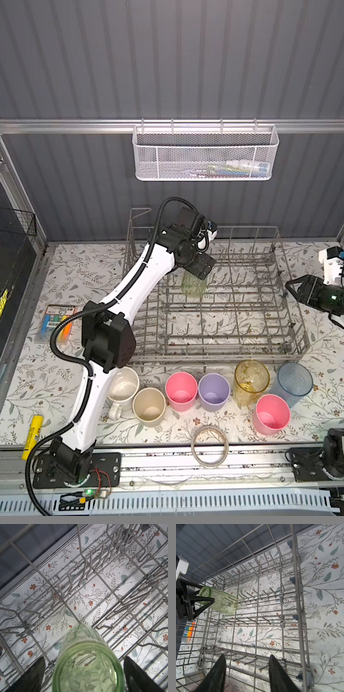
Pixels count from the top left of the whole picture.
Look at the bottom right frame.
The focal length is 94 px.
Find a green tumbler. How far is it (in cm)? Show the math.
Location: (219, 601)
Opposite edges: (199, 592), (237, 608)
Size in the image = √((237 - 199)² + (608 - 592)²) = 41 px
Actual size ≈ 15.5 cm
Depth = focal length × actual size / size in the image = 94 × 15.5 / 41 = 35.5 cm
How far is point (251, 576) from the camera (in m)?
0.460
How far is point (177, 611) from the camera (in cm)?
23.8
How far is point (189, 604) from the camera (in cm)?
24.1
